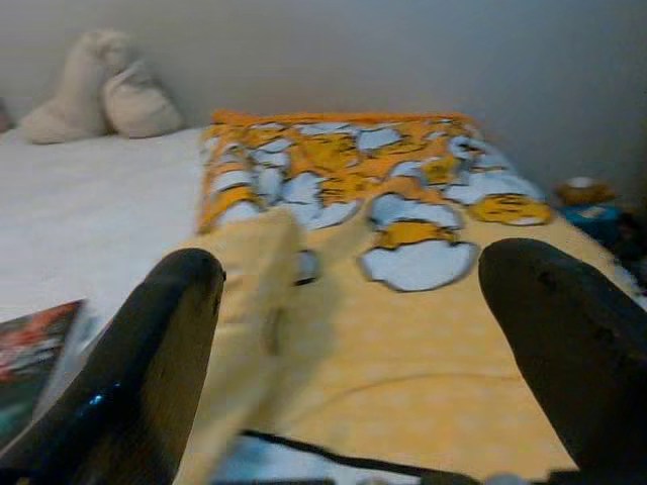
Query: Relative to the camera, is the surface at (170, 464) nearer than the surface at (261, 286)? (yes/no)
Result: yes
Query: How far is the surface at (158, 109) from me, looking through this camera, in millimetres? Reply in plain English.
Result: The estimated depth of the surface at (158, 109) from the camera is 1218 millimetres.
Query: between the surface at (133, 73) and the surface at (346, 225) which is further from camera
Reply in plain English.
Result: Depth comparison of the surface at (133, 73) and the surface at (346, 225): the farther is the surface at (133, 73).
